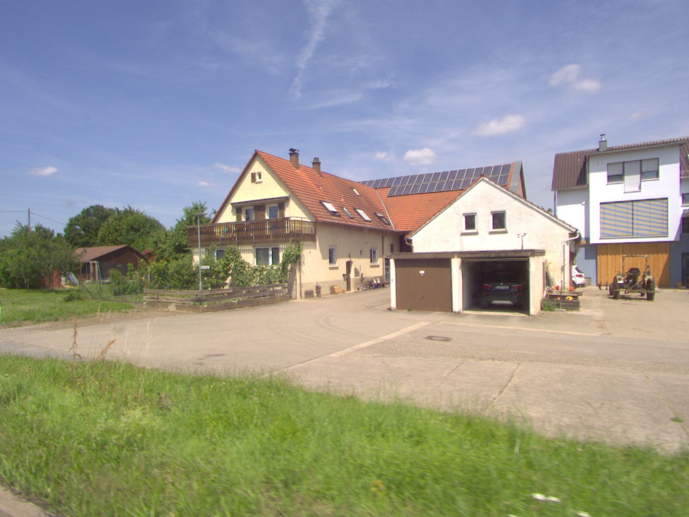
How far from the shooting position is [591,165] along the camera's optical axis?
102 ft

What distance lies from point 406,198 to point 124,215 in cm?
5098

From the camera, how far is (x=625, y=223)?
30033 millimetres

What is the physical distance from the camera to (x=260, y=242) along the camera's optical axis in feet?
84.9

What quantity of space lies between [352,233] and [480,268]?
11273mm

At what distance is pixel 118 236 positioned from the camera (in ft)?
220

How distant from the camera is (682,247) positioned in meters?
28.9

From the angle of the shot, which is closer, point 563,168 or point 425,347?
point 425,347

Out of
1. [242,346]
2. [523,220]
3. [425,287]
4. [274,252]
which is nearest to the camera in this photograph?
[242,346]

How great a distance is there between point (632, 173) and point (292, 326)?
27.8 m

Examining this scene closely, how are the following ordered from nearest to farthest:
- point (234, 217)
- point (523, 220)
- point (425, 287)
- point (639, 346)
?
1. point (639, 346)
2. point (425, 287)
3. point (523, 220)
4. point (234, 217)

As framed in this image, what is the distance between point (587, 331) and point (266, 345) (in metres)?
10.5

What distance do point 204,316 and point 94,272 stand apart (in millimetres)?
38231

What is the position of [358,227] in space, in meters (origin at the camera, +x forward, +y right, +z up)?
(31.48, 0.99, 2.17)

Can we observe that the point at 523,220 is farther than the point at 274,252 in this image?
No

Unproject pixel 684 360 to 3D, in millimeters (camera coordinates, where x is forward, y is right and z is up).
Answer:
(9900, 7767, -2249)

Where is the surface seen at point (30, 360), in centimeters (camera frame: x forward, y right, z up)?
(833, -635, -198)

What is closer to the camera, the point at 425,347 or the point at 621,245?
the point at 425,347

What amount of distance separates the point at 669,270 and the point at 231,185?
1186 inches

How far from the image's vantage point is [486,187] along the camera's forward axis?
23.1 m

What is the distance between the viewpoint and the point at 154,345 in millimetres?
10672

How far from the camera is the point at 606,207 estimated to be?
3059 centimetres

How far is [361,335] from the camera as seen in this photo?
503 inches
